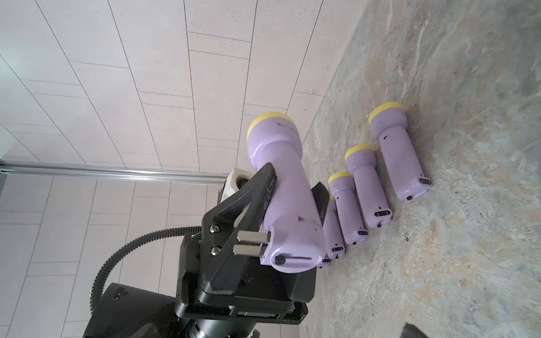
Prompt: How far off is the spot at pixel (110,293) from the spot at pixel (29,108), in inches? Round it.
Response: roughly 26in

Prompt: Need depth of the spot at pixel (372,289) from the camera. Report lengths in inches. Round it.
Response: Roughly 15in.

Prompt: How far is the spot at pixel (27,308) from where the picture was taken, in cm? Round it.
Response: 65cm from the camera.

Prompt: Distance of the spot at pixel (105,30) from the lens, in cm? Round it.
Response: Looks like 50cm.

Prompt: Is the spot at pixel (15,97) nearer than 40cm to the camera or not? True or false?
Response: False.

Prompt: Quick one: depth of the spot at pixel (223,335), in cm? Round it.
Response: Its depth is about 19cm.

